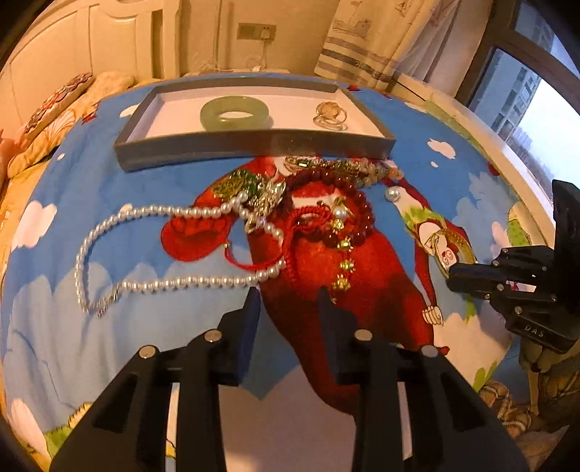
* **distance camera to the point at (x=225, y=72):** 0.736 m.
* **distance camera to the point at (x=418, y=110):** 0.435 m.
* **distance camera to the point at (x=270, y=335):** 0.118 m.
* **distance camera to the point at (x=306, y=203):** 0.174 m.
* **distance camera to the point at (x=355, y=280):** 0.145 m.
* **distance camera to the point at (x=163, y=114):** 0.227 m.
